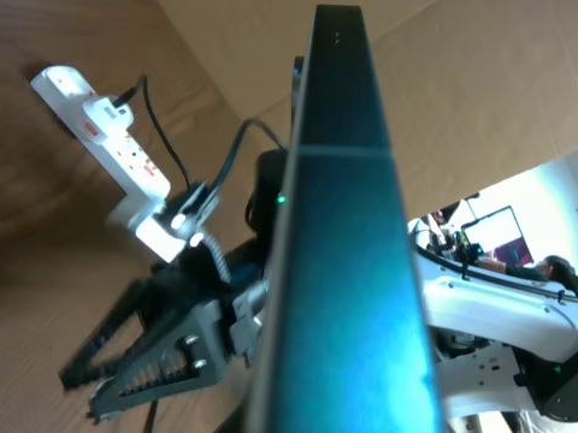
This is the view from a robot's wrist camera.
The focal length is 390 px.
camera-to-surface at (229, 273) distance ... 0.290 m
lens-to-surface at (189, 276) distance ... 0.282 m
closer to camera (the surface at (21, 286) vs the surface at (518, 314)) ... the surface at (518, 314)
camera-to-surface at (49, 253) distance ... 0.425 m
